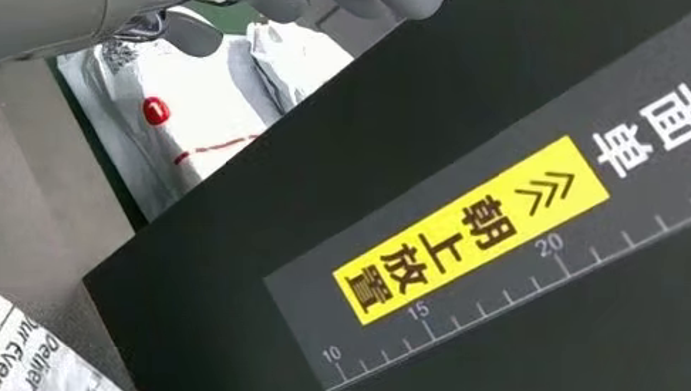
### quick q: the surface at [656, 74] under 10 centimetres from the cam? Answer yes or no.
No

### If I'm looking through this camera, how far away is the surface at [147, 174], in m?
~0.374 metres

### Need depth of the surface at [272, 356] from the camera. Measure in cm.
~24.2 centimetres

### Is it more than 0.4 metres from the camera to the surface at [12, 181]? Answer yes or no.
No

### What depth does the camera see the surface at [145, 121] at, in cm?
~36.9 centimetres

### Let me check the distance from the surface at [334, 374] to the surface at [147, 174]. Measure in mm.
~202 millimetres

